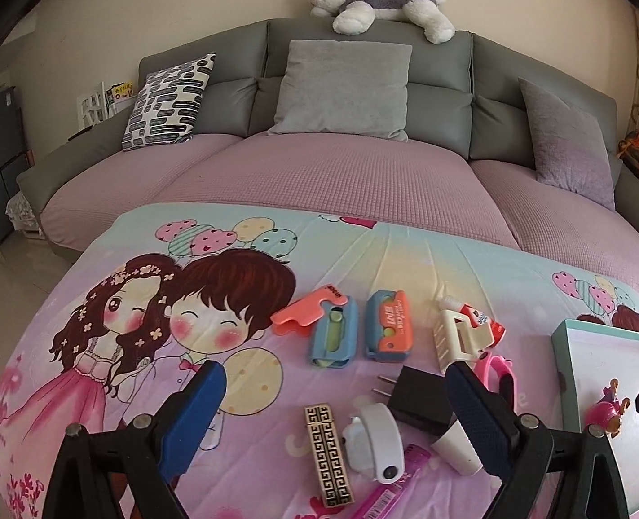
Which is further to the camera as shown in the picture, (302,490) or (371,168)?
(371,168)

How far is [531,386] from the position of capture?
0.183 metres

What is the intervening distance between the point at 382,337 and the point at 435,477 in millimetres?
125

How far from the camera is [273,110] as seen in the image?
2.876 ft

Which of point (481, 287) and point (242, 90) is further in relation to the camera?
point (242, 90)

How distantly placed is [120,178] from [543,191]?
46.89 inches

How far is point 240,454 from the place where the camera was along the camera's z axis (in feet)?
0.526

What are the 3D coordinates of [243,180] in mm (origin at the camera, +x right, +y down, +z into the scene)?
(-151, -159, 520)

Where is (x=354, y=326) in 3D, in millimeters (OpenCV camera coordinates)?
(31, 58, 235)

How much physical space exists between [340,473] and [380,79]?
87.7 cm

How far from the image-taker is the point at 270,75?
0.896 metres

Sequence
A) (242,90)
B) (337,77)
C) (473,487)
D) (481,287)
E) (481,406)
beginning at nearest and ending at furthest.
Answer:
(481,406) < (473,487) < (481,287) < (337,77) < (242,90)

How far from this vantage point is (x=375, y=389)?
202mm

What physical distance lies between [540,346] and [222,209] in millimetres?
474

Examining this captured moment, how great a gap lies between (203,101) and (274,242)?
899mm

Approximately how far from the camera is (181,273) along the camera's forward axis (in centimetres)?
29.8

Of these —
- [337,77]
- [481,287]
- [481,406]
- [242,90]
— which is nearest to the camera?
[481,406]

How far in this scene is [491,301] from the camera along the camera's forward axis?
266 millimetres

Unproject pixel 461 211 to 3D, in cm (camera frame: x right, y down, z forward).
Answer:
(24.7, -9.0, 43.6)

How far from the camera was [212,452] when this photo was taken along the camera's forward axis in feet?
0.523

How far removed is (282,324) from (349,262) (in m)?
0.110

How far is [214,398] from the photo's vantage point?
0.093 meters

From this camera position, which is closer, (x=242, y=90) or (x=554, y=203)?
(x=554, y=203)
